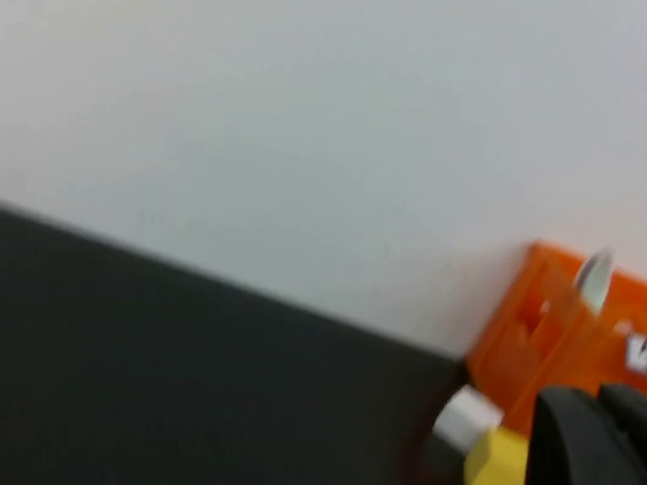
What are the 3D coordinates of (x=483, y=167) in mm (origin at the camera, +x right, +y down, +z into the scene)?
(127, -60, 599)

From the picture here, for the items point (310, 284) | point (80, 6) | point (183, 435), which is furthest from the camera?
point (310, 284)

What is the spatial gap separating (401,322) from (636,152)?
0.234 meters

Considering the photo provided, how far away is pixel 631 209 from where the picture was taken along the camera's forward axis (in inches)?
24.33

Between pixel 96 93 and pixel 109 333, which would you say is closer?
pixel 109 333

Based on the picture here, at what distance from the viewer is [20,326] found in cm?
46.0

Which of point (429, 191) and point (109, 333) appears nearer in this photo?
point (109, 333)

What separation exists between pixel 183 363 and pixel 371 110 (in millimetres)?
238

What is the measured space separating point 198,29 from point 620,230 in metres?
0.374

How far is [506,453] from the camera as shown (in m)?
0.501

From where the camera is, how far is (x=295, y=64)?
22.03 inches

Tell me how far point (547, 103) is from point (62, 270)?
1.255ft

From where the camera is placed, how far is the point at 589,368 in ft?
1.716

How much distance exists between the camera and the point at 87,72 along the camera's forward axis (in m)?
0.559

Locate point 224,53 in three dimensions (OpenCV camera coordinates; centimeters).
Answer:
(-7.4, -14.0, 55.5)

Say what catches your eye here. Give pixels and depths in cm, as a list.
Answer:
- holder [550, 326]: 57.1 cm

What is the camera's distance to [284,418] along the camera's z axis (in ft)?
1.609

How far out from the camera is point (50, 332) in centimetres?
46.6
